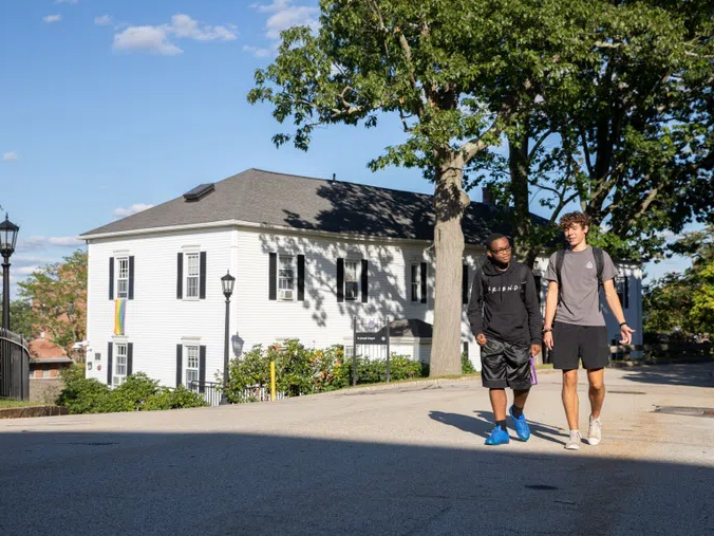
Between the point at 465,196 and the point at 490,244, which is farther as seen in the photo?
the point at 465,196

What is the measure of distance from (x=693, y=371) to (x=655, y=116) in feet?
32.2

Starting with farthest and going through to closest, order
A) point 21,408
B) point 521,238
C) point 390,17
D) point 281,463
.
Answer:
1. point 521,238
2. point 390,17
3. point 21,408
4. point 281,463

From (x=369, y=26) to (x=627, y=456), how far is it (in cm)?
1825

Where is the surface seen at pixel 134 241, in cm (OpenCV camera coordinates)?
(-853, -101, 3418)

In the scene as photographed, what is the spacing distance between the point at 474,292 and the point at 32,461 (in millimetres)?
4151

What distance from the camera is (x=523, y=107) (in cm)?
2573

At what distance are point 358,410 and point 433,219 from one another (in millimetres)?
26912

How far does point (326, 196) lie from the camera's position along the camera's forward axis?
36871mm

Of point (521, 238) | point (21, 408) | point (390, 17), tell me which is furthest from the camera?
point (521, 238)

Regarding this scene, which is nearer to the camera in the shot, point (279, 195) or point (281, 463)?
point (281, 463)

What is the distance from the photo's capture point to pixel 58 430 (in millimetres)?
10428

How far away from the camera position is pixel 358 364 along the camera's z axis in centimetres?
2798

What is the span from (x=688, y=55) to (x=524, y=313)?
20.6m

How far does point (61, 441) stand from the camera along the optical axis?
9.08 meters

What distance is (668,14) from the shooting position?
25.5 meters

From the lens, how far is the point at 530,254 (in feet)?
105

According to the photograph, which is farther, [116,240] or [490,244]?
[116,240]

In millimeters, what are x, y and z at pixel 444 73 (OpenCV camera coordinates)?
(2234, -4983, 22889)

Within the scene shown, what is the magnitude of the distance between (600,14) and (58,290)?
58.6 m

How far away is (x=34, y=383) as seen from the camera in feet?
144

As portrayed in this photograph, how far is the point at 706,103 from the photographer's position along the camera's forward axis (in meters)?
31.8

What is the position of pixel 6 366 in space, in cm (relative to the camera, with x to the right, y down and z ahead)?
(-626, 176, 1591)
